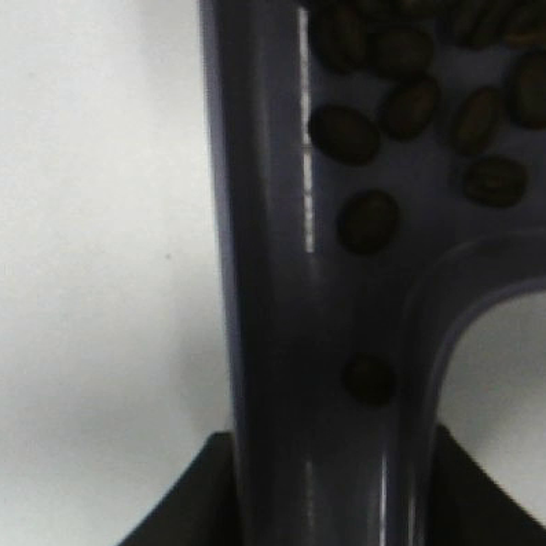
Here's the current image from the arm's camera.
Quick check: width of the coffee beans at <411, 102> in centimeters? 1.2 centimeters or so.
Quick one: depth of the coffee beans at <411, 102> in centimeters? It's about 11.6 centimeters away.
